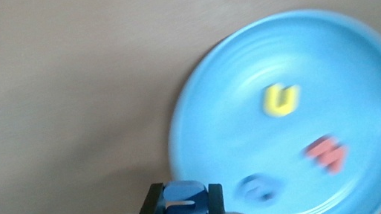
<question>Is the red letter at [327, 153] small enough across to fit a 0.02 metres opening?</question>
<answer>no</answer>
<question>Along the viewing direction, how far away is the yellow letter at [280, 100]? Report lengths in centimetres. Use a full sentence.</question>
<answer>The yellow letter at [280, 100] lies at roughly 23.4 centimetres from the camera.</answer>
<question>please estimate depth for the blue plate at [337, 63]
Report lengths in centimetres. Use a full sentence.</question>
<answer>From where the picture was taken, the blue plate at [337, 63] is about 23.6 centimetres away.</answer>
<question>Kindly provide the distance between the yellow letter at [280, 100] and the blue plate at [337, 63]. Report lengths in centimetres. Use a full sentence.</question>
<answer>The Euclidean distance from the yellow letter at [280, 100] to the blue plate at [337, 63] measures 5.7 centimetres.</answer>
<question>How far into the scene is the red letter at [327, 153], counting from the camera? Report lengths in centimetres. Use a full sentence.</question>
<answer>The z-distance from the camera to the red letter at [327, 153] is 24.5 centimetres.</answer>
